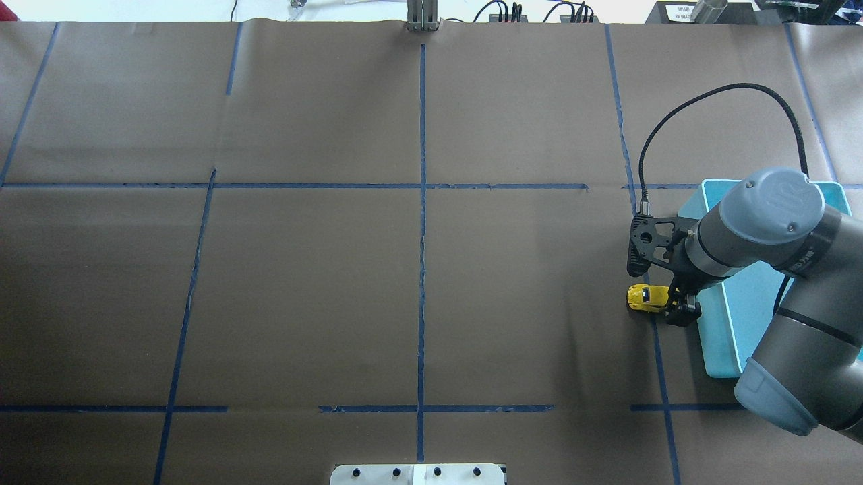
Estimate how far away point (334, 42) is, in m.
1.022
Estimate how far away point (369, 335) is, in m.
0.797
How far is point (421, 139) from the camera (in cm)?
93.4
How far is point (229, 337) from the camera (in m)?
0.792
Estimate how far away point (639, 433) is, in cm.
74.5
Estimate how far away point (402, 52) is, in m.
1.016
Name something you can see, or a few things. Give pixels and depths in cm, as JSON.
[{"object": "black power strip", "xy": [586, 15], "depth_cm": 113.0}, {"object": "aluminium frame post", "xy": [421, 15], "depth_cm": 99.0}]
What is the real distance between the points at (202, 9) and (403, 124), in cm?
68.1
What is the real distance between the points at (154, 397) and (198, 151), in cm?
45.9
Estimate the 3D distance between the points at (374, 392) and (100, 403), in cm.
43.8
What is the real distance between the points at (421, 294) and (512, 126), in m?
0.390
